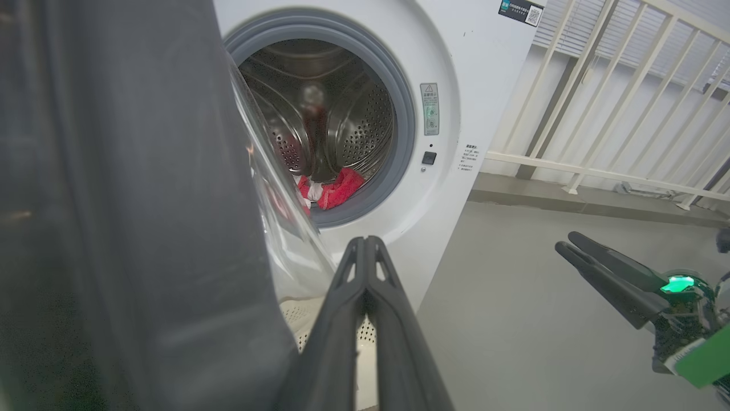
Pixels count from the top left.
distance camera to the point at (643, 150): 149.8 centimetres
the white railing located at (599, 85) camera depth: 132.5 centimetres
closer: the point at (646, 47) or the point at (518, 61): The point at (518, 61)
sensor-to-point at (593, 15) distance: 115.8 centimetres
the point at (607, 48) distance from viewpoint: 122.7 centimetres
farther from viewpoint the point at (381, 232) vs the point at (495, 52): The point at (381, 232)
